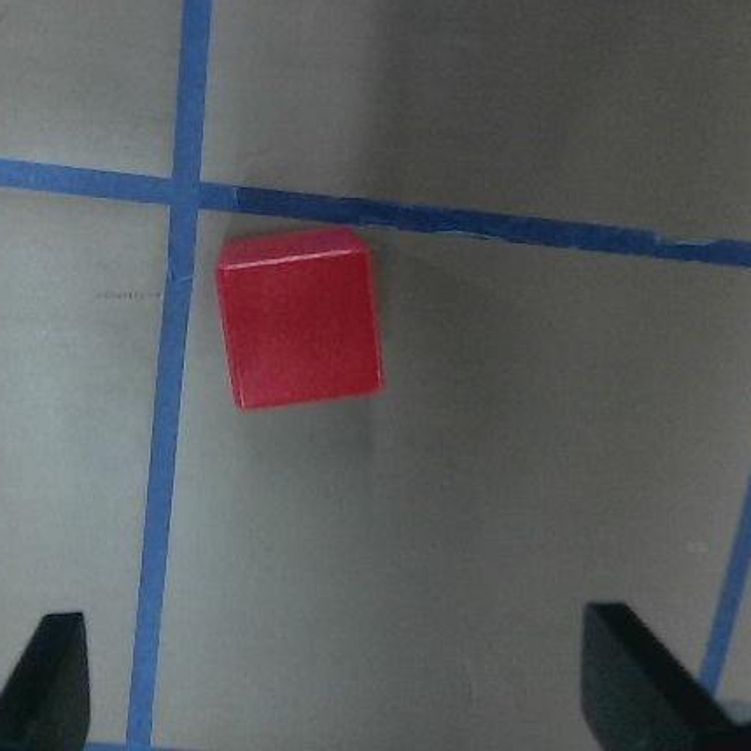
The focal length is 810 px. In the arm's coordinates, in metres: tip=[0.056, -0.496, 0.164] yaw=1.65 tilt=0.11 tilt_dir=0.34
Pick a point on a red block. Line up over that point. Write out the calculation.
Red block: pixel (293, 291)
Where the gripper would land: (288, 395)
Offset right in the picture ≈ 0.001 m
Offset up in the picture ≈ 0.049 m
Picture right, in the arm's axes = (cos(yaw), sin(yaw)) = (cos(1.65), sin(1.65)) = (-0.079, 0.997)
Picture up, in the arm's axes = (-sin(yaw), cos(yaw)) = (-0.997, -0.079)
Move = offset right × picture right + offset up × picture up = 0.001 × (-0.079, 0.997) + 0.049 × (-0.997, -0.079) = (-0.049, -0.003) m
Target = tip + move = (0.056, -0.496) + (-0.049, -0.003) = (0.007, -0.499) m
Length of the move = √((-0.049)² + (-0.003)²) = 0.049 m
Lined up to begin with (within 0.02 m)? 0.049 ≥ 0.02, so no
